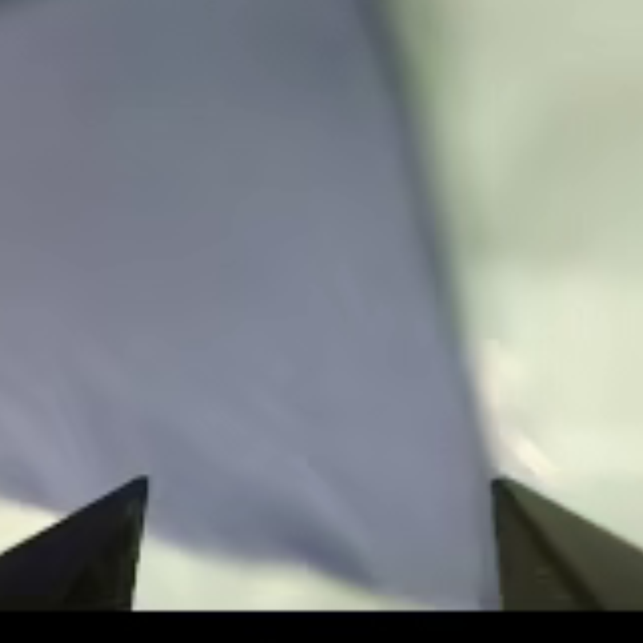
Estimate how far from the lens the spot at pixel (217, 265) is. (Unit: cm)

Around 25.4 centimeters.

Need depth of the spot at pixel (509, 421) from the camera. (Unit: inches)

Around 8.9 inches.

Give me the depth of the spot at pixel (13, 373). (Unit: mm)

Around 342 millimeters.

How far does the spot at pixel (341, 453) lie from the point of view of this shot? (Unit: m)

Around 0.266 meters.

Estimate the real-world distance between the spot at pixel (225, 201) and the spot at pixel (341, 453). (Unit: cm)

Around 8.1 centimeters.

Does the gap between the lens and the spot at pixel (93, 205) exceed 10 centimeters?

Yes.

